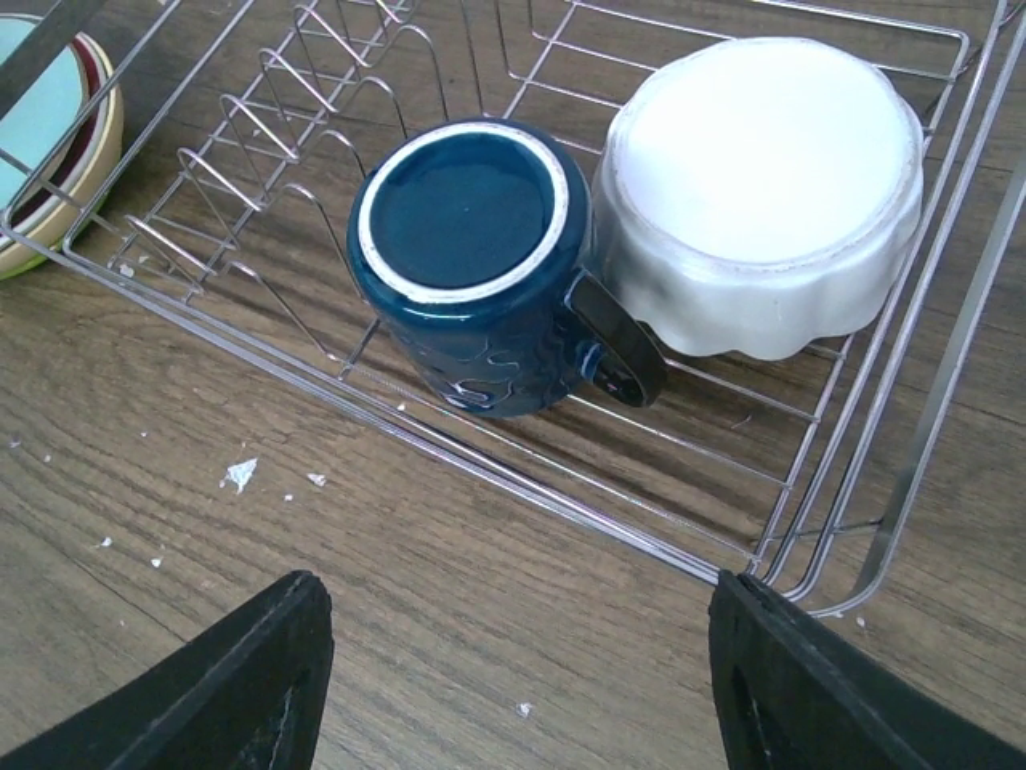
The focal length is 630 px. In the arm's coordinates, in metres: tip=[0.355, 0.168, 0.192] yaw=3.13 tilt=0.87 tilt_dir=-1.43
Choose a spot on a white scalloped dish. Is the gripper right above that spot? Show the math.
White scalloped dish: pixel (760, 172)
Where the gripper would land: (598, 642)
Error right in the picture ≈ 0.075 m
Error up in the picture ≈ 0.161 m
Picture right, in the arm's axes = (cos(yaw), sin(yaw)) = (cos(3.13), sin(3.13)) = (-1.000, 0.012)
Picture up, in the arm's axes = (-sin(yaw), cos(yaw)) = (-0.012, -1.000)
Move = error right × picture right + error up × picture up = 0.075 × (-1.000, 0.012) + 0.161 × (-0.012, -1.000) = (-0.077, -0.160) m
New position = tip + move = (0.355, 0.168) + (-0.077, -0.160) = (0.278, 0.008) m
Length of the move = √((-0.077)² + (-0.160)²) = 0.178 m
Lined up (within 0.02 m)? 0.178 ≥ 0.02, so no
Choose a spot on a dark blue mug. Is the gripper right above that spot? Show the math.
Dark blue mug: pixel (472, 255)
Where the gripper would land: (598, 642)
Error right in the picture ≈ -0.026 m
Error up in the picture ≈ 0.111 m
Picture right, in the arm's axes = (cos(yaw), sin(yaw)) = (cos(3.13), sin(3.13)) = (-1.000, 0.012)
Picture up, in the arm's axes = (-sin(yaw), cos(yaw)) = (-0.012, -1.000)
Move = error right × picture right + error up × picture up = -0.026 × (-1.000, 0.012) + 0.111 × (-0.012, -1.000) = (0.025, -0.111) m
New position = tip + move = (0.355, 0.168) + (0.025, -0.111) = (0.380, 0.057) m
Length of the move = √(0.025² + (-0.111)²) = 0.114 m
Lined up (within 0.02 m)? 0.114 ≥ 0.02, so no
